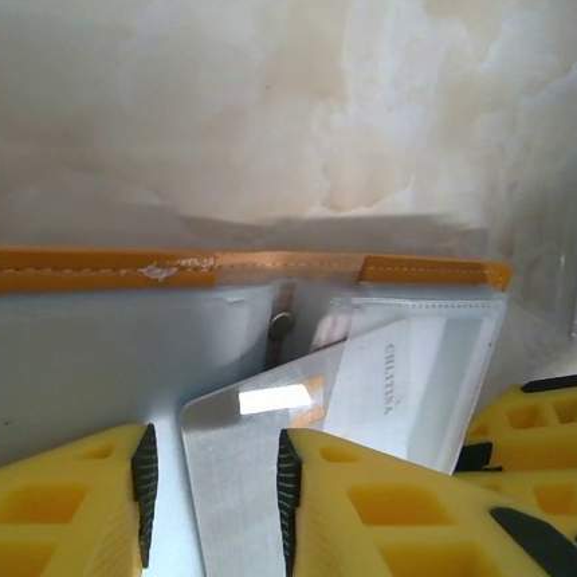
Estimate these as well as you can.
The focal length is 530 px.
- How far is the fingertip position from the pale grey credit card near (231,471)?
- My estimate: 0.4 in.
